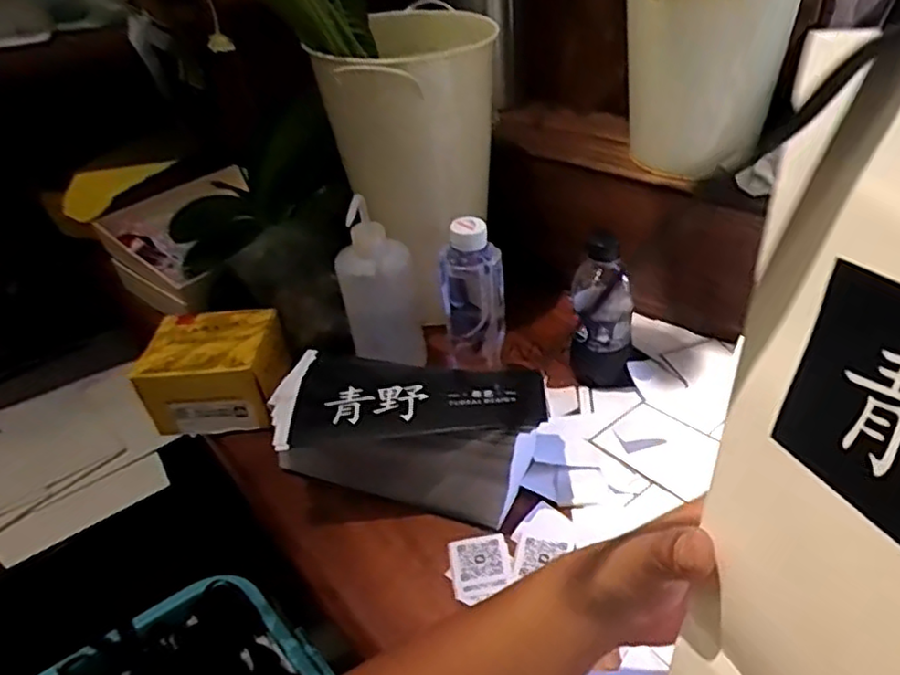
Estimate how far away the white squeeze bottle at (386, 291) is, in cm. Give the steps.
Edges: (361, 196), (389, 362)
True size ≈ 16.4 cm
Size in pixels = √((389 − 361)² + (362 − 196)²) = 168 px
Focal length ≈ 680 px
Depth = focal length × true size / size in pixels = 680 × 16.4 / 168 = 66.4 cm
